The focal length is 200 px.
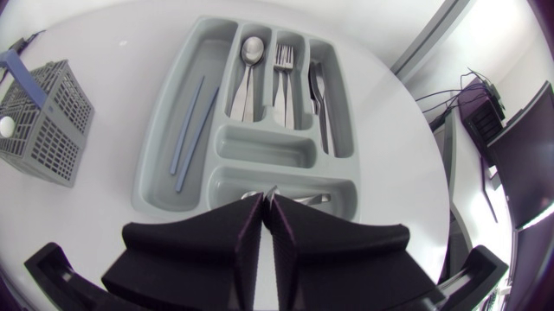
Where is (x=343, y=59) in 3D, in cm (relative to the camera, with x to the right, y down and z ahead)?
(19.0, -22.2, 44.5)

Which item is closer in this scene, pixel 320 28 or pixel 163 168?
pixel 163 168

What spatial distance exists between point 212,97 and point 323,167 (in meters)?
0.20

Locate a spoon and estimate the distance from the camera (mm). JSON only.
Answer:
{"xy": [248, 64], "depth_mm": 339}

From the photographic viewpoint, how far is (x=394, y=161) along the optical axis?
33.4 centimetres

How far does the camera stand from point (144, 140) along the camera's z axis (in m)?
0.20

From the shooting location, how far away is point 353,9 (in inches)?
20.75

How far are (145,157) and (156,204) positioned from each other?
5.6 cm

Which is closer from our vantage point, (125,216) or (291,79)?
(125,216)

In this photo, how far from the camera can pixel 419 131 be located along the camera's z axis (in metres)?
0.41

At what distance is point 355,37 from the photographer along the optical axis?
63.9 centimetres

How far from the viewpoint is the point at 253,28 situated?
1.095ft

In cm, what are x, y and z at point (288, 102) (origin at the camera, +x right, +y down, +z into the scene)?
(3.3, -7.2, 32.2)

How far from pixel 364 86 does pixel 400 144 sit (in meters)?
0.16

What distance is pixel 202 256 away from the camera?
36mm

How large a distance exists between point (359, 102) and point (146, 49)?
46.6 centimetres

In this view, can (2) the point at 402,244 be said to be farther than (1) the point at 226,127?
No

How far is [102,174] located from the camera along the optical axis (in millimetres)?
203
